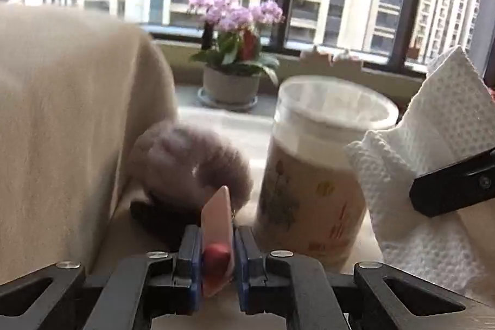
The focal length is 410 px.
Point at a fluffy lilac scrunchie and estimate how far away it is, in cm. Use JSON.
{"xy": [181, 163], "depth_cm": 24.9}
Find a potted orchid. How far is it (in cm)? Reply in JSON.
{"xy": [235, 63], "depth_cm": 174.6}
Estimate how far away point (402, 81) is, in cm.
205.5
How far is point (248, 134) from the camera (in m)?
0.413
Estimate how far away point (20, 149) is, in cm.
12.8
